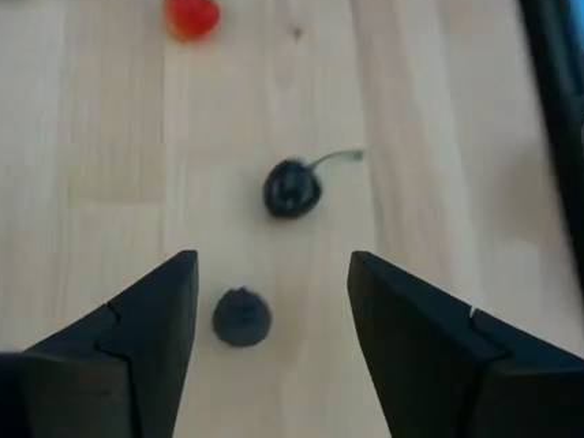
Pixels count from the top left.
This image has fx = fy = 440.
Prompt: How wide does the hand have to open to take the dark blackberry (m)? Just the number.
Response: 0.02

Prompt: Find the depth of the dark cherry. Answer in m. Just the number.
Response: 0.18

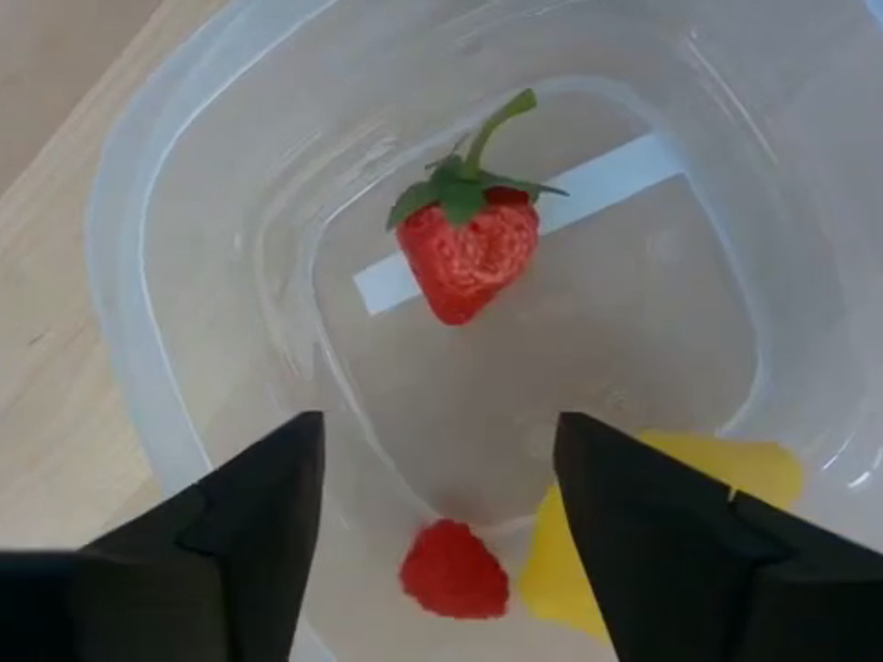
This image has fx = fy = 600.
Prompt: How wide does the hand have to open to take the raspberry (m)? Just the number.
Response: 0.03

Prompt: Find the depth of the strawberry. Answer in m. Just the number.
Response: 0.13

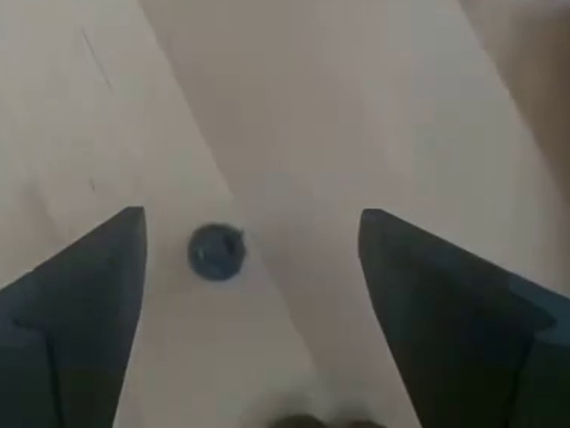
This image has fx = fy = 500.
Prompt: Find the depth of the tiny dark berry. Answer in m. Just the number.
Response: 0.14

